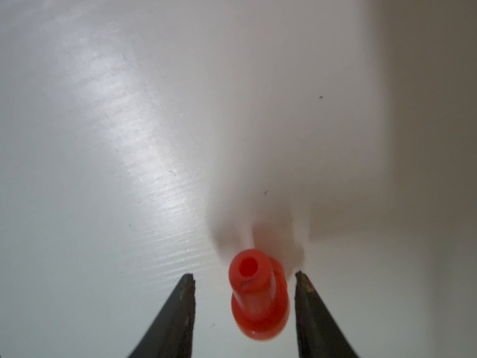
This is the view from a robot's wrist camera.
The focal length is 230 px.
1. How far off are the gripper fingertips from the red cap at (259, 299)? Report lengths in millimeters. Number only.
6
